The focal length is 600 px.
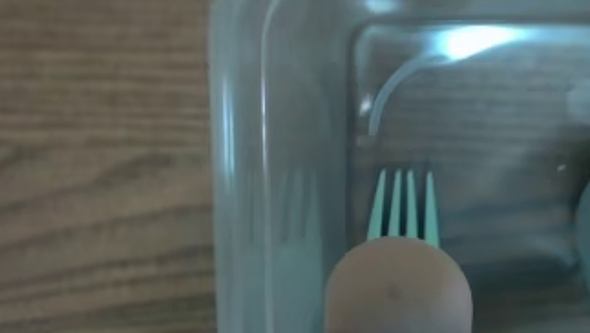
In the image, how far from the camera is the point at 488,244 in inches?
7.92

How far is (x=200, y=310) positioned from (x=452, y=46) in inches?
5.19

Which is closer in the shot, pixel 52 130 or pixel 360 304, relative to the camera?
pixel 360 304

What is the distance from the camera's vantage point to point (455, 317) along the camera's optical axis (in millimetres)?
86

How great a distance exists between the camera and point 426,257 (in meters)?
0.087

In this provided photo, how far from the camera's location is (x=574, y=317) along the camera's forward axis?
0.199 m

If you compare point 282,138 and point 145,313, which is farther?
point 145,313

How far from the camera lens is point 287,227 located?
214 mm

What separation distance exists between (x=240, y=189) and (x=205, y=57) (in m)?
0.047

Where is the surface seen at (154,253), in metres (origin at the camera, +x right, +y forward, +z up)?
(-0.049, 0.228, -0.031)

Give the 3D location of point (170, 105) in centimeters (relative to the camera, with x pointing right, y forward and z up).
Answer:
(-4.2, 21.7, 2.1)

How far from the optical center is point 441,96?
0.643 ft

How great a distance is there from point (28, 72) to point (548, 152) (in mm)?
183

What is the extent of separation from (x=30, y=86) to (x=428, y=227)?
0.485 feet

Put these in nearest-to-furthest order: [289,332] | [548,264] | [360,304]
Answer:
1. [360,304]
2. [548,264]
3. [289,332]

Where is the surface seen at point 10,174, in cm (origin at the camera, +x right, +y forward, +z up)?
(-10.0, 23.4, -0.3)

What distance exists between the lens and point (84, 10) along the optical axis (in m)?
0.217

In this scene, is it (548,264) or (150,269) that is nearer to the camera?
(548,264)

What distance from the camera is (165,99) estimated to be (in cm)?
21.7

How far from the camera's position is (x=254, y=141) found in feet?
0.696

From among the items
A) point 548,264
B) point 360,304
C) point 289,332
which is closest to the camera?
point 360,304
